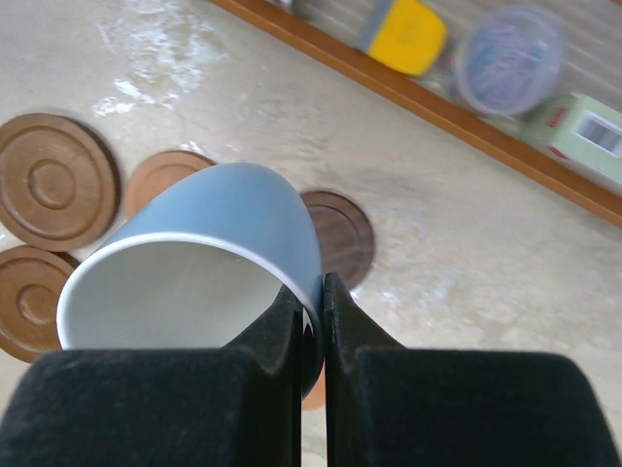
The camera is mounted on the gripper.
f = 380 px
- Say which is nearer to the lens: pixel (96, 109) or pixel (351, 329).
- Pixel (351, 329).
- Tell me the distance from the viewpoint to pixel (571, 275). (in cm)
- Approximately 30.5 centimetres.
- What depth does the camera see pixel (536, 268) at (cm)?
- Approximately 30.5 centimetres.
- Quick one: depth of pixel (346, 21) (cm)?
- Approximately 27.0 centimetres.
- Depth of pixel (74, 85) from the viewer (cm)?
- Approximately 29.4 centimetres.
